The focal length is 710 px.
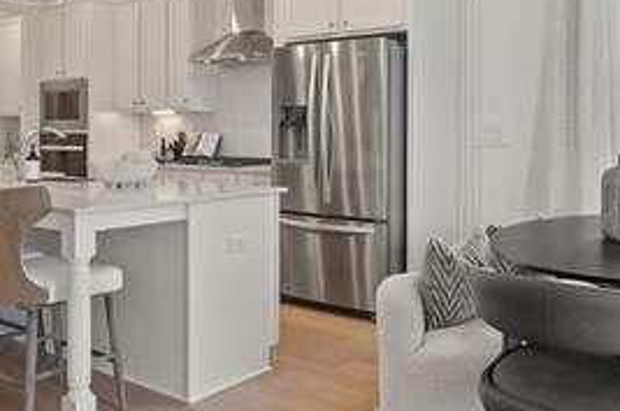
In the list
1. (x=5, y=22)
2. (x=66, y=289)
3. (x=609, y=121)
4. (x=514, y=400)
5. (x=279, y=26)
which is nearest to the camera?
(x=514, y=400)

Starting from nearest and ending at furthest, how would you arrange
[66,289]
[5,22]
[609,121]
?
[66,289] < [609,121] < [5,22]

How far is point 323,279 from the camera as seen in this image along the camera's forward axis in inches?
187

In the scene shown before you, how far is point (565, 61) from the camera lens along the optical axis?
4.25 metres

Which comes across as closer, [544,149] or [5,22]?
[544,149]

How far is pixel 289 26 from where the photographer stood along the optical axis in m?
4.88

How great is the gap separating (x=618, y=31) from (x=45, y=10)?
5.13 meters

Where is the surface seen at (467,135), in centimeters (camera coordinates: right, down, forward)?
(104, -48, 481)

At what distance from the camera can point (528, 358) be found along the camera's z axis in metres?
2.18

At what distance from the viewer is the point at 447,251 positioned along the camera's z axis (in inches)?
110

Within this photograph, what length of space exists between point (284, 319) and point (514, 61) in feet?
7.24

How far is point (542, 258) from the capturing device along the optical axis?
7.29 feet

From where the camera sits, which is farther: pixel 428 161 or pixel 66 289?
pixel 428 161

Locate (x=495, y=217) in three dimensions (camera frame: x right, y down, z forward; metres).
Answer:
(1.19, 0.06, 4.74)

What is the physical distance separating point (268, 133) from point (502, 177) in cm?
198

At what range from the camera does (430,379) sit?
2.59 meters

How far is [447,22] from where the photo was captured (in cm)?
472

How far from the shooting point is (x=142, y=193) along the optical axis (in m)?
3.12

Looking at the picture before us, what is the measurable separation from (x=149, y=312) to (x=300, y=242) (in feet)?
5.80

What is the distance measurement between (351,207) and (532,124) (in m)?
1.24

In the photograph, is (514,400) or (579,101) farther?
(579,101)

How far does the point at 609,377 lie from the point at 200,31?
190 inches

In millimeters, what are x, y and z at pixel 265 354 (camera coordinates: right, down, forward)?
(-225, 713, 3534)
